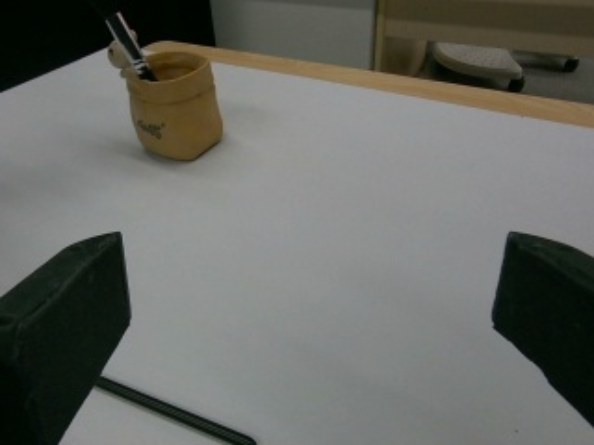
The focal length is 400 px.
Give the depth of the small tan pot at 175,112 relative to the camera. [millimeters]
338
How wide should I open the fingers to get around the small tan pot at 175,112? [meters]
0.076
